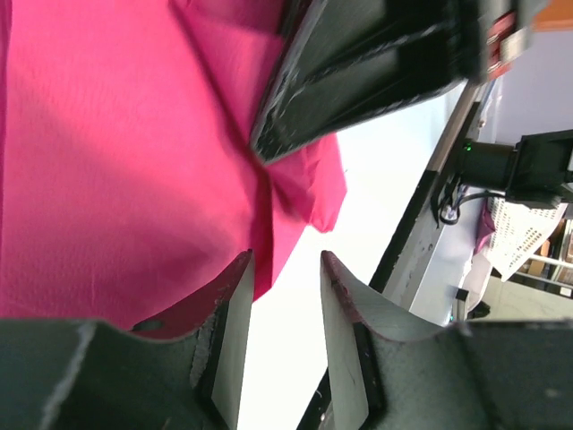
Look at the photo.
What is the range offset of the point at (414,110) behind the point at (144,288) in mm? Approximately 193 mm.
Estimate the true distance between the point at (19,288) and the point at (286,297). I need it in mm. Approximately 142 mm.
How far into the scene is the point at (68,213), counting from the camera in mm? Approximately 104 mm.
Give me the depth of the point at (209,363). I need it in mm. Approximately 72 mm.
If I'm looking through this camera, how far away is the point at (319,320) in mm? Approximately 262 mm.
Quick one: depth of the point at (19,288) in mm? Approximately 98 mm.
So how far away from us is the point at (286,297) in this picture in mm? Approximately 216 mm.
